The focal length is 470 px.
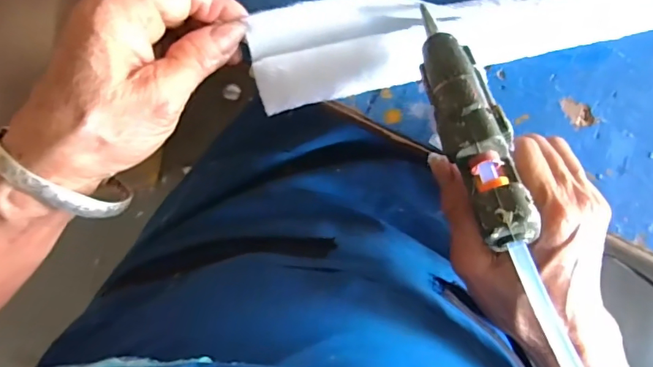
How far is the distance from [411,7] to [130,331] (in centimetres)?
23.0

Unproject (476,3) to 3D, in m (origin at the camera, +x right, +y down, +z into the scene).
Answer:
(0.088, -0.105, 0.255)

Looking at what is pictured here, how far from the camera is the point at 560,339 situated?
0.177 m

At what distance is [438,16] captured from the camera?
0.247 metres

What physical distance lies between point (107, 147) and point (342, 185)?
0.211 meters

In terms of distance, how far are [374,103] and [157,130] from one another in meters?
0.121

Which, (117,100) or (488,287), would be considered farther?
(488,287)

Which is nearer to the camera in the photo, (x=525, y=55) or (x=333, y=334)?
(x=333, y=334)

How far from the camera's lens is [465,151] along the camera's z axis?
19.7 cm

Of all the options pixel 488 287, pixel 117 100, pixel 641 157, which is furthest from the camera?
pixel 641 157

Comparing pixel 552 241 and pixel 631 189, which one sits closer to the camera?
pixel 552 241

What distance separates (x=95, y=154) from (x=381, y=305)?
0.155 meters

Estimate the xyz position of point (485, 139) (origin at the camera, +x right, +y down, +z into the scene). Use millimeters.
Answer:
(69, -19, 192)

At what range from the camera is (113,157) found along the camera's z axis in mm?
212

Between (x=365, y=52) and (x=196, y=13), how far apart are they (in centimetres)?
8.8

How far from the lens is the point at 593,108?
0.278 meters

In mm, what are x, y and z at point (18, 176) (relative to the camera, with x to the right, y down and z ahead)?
(-121, -4, 204)

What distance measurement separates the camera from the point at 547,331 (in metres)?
0.180

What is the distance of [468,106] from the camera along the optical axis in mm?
198

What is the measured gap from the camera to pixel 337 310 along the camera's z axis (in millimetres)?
242

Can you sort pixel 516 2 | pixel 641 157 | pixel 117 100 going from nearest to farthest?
pixel 117 100, pixel 516 2, pixel 641 157

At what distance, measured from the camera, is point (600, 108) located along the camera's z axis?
278 millimetres

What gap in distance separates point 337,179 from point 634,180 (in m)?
0.220
